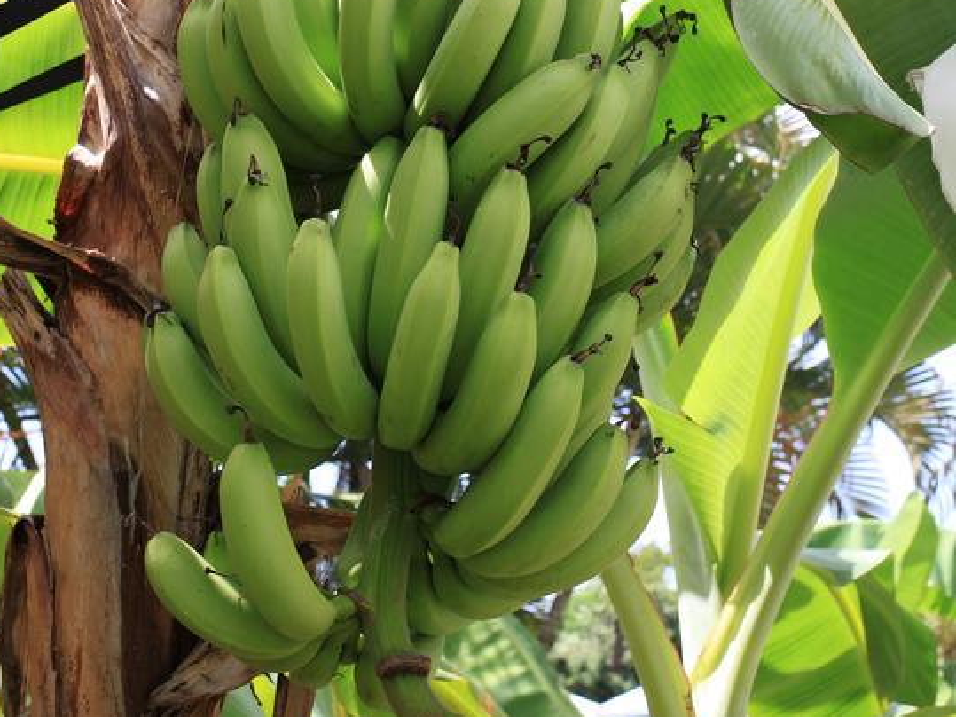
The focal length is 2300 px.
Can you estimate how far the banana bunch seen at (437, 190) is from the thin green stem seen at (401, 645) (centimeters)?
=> In the real scene, the thin green stem seen at (401, 645) and the banana bunch seen at (437, 190) are separated by 30cm, point to point.
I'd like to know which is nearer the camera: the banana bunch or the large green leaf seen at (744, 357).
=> Weighing the banana bunch against the large green leaf seen at (744, 357) for camera distance, the nearer is the banana bunch.
